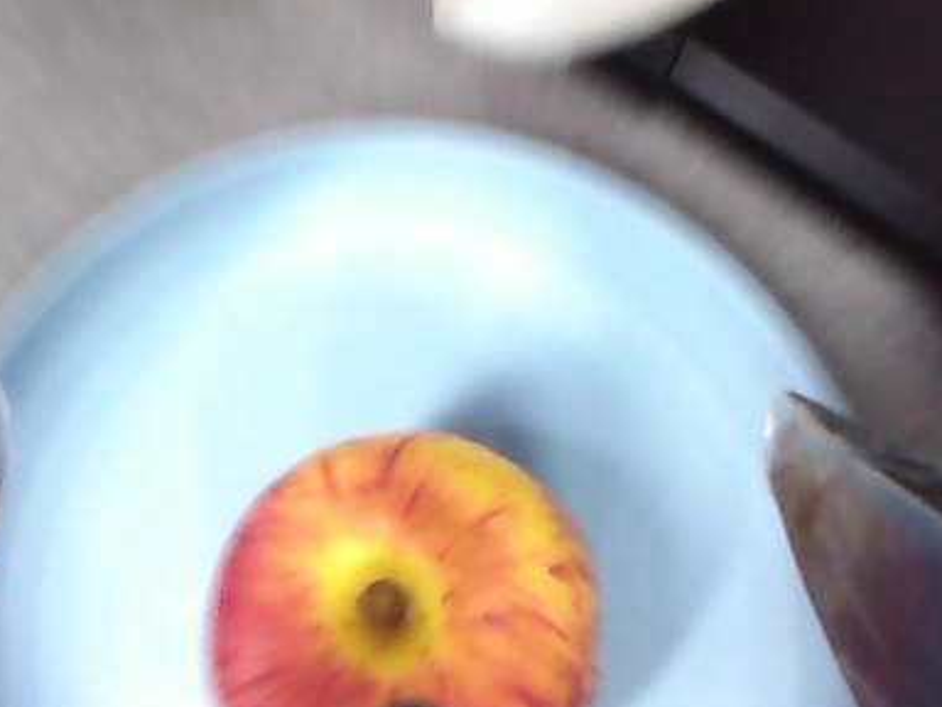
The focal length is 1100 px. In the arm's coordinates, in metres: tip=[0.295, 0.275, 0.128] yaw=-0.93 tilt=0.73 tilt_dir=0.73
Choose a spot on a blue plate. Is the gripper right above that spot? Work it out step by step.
Blue plate: pixel (317, 288)
Spot straight below the gripper: (414, 474)
Error right in the image ≈ -0.025 m
Error up in the image ≈ 0.049 m
Image right, in the arm's axes = (cos(yaw), sin(yaw)) = (cos(-0.93), sin(-0.93)) = (0.598, -0.802)
Image up, in the arm's axes = (-sin(yaw), cos(yaw)) = (0.802, 0.598)
Move = error right × image right + error up × image up = -0.025 × (0.598, -0.802) + 0.049 × (0.802, 0.598) = (0.024, 0.049) m
New position = tip + move = (0.295, 0.275) + (0.024, 0.049) = (0.319, 0.324) m
Distance to move = √(0.024² + 0.049²) = 0.055 m
Lined up (within 0.02 m)? 0.055 ≥ 0.02, so no
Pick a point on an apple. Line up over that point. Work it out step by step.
Apple: pixel (405, 575)
Spot straight below the gripper: (414, 474)
Error right in the image ≈ -0.001 m
Error up in the image ≈ -0.016 m
Image right, in the arm's axes = (cos(yaw), sin(yaw)) = (cos(-0.93), sin(-0.93)) = (0.598, -0.802)
Image up, in the arm's axes = (-sin(yaw), cos(yaw)) = (0.802, 0.598)
Move = error right × image right + error up × image up = -0.001 × (0.598, -0.802) + (-0.016) × (0.802, 0.598) = (-0.013, -0.009) m
New position = tip + move = (0.295, 0.275) + (-0.013, -0.009) = (0.282, 0.266) m
Distance to move = √((-0.013)² + (-0.009)²) = 0.016 m
Lined up already (within 0.02 m)? 0.016 < 0.02, so yes
